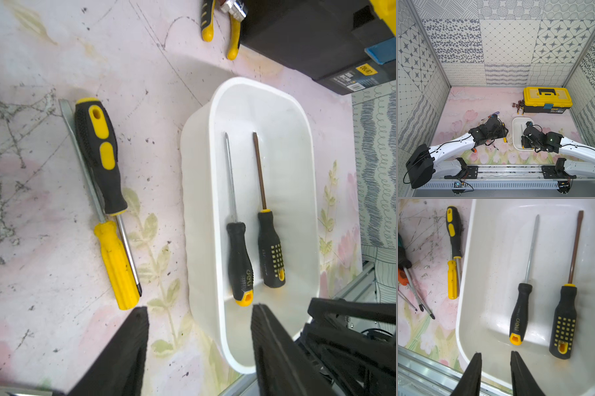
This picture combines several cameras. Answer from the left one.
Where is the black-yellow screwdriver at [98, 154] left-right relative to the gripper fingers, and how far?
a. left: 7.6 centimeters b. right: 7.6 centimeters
a

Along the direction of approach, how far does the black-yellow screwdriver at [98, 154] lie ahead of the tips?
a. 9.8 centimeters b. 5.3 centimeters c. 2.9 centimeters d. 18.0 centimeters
a

